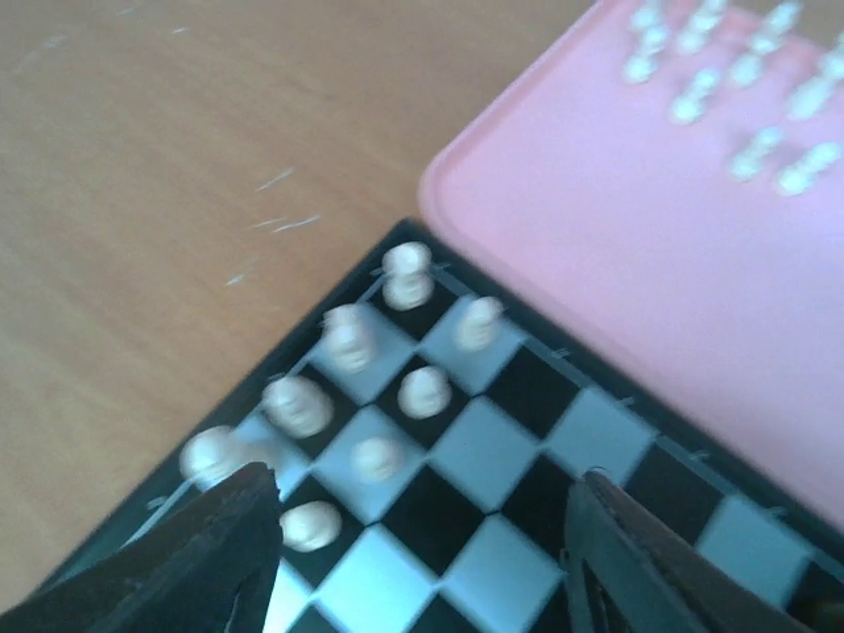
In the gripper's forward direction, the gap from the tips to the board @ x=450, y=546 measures 6 cm.
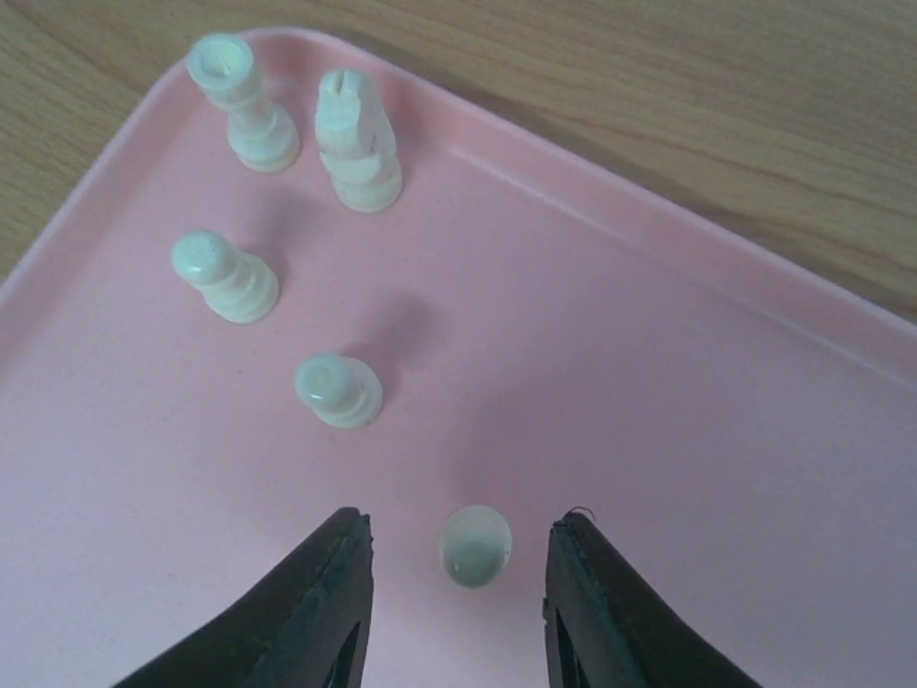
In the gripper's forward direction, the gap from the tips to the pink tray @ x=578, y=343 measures 5 cm.
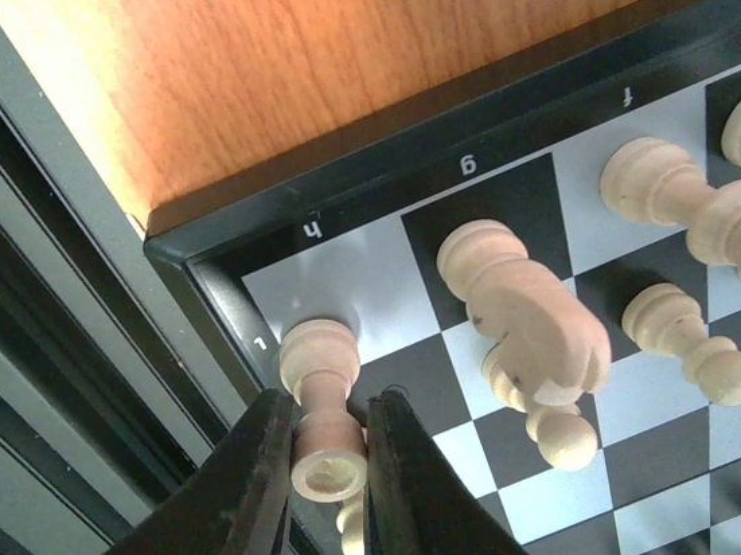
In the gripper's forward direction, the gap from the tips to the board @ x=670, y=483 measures 4 cm.
